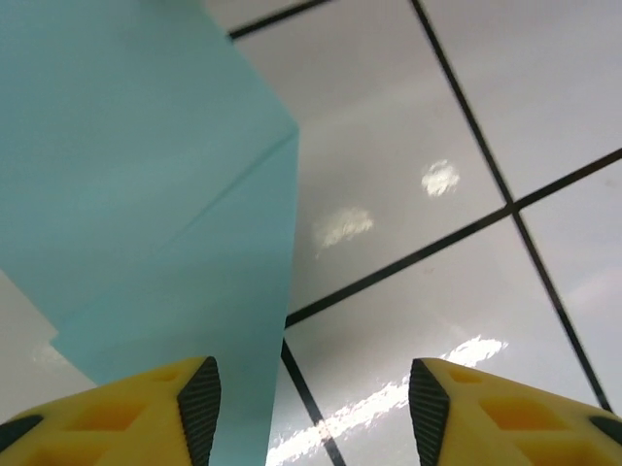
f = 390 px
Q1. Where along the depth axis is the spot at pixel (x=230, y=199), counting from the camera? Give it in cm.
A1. around 13.5 centimeters

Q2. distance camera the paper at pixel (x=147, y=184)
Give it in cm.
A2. around 13.2 centimeters

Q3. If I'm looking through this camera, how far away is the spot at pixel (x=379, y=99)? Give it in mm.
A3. around 141 millimeters

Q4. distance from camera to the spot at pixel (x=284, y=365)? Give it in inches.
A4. around 5.3 inches

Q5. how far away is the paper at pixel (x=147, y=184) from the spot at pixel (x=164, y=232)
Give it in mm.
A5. around 17 millimeters

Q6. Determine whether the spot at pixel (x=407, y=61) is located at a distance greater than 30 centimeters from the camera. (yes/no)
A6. no

